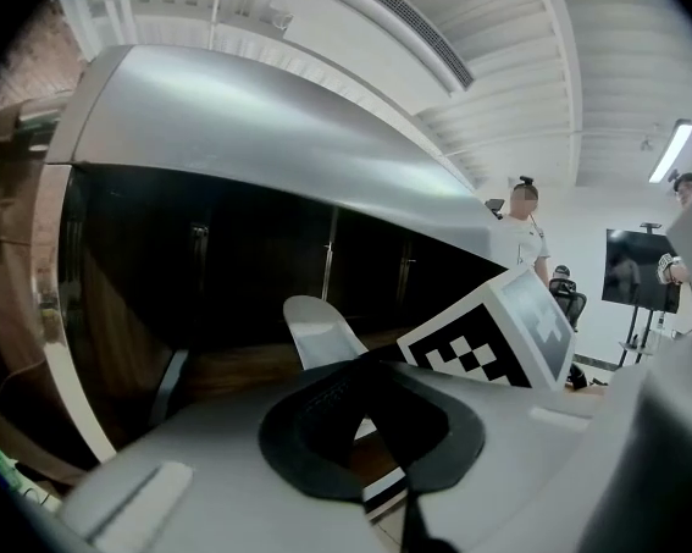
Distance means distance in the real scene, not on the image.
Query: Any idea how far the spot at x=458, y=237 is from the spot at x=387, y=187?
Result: ~115 mm
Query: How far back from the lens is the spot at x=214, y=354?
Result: ~284 mm
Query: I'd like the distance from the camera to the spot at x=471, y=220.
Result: ~192 mm
